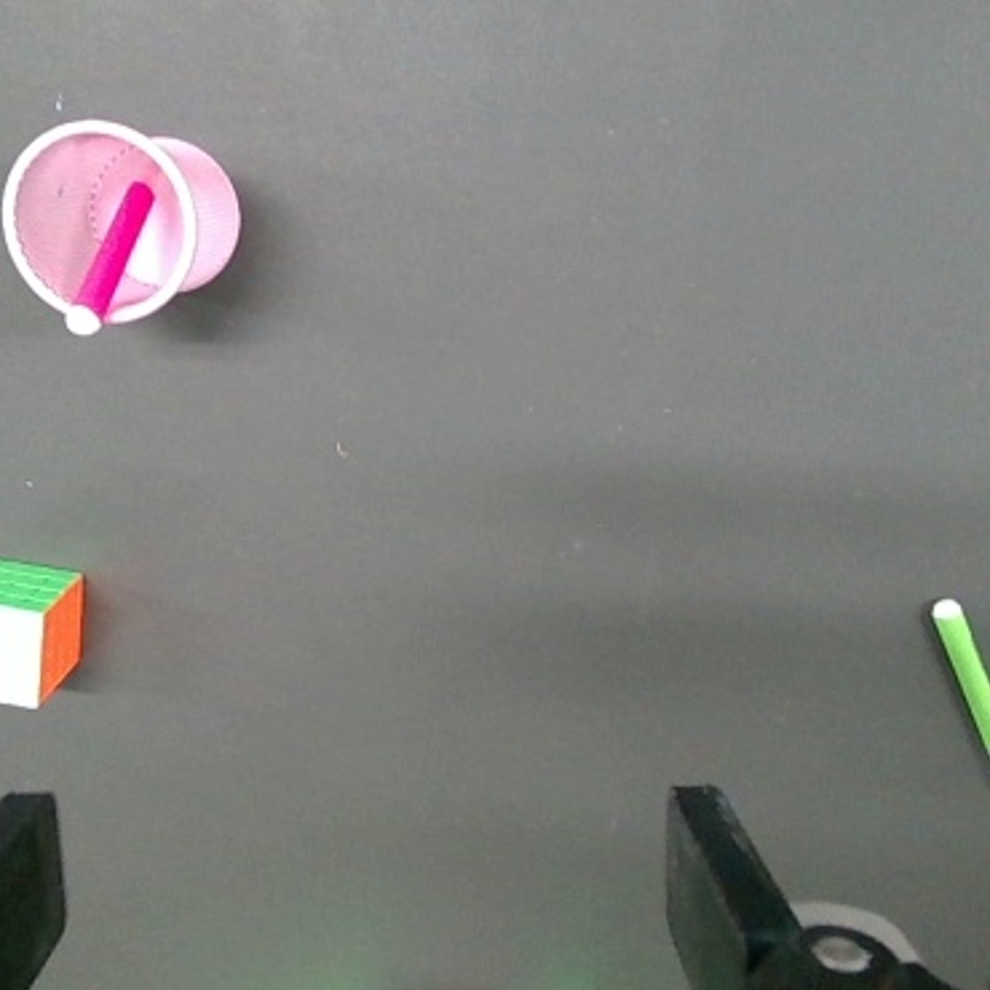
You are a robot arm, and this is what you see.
Query: How far does the TCP still need to travel forward to reach the level of the pink marker located at (89, 309)?
Result: 309 millimeters
Query: Figure out if the end effector must move up or down in its own image frame to point at the pink marker located at (89, 309).
Result: up
Query: Which side of the fingers is the pink marker located at (89, 309) on, and how far over?
Result: 144 millimeters left
